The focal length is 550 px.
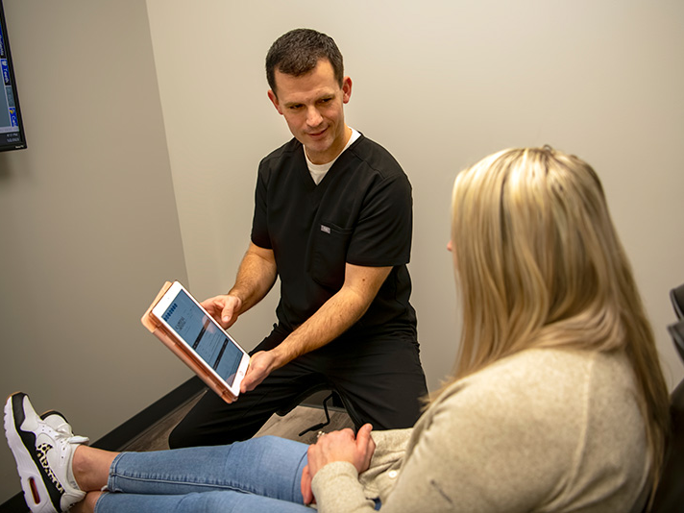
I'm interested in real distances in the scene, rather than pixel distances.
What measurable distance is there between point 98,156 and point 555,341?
6.38 feet

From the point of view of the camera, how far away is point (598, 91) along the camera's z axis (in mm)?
1781

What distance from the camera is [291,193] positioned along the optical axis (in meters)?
1.80

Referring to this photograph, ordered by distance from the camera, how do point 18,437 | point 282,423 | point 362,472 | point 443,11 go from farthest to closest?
point 282,423 → point 443,11 → point 18,437 → point 362,472

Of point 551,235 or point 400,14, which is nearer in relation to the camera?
point 551,235

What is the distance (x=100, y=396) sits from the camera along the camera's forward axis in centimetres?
219

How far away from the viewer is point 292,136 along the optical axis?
220cm

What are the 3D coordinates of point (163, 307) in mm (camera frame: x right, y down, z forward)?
(-400, 115, 1244)

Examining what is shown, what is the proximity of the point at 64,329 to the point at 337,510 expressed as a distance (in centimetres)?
154

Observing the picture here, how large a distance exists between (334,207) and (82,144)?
1.06m

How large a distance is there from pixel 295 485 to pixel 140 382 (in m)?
1.47

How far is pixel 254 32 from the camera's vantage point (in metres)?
2.18

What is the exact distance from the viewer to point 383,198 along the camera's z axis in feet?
5.45

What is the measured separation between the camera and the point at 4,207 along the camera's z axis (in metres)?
1.84

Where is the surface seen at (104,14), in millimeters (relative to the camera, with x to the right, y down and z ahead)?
(-926, -942, 2165)

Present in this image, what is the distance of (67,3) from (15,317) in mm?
1141

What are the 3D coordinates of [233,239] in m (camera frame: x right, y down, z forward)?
(-0.49, -0.08, 2.49)

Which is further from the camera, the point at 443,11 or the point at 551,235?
the point at 443,11

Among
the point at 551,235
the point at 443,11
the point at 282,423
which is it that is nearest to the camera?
the point at 551,235

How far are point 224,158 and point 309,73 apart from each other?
3.04ft

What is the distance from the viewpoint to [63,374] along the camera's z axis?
2049mm

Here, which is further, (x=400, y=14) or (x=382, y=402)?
(x=400, y=14)

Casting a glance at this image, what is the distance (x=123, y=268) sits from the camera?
2268 millimetres
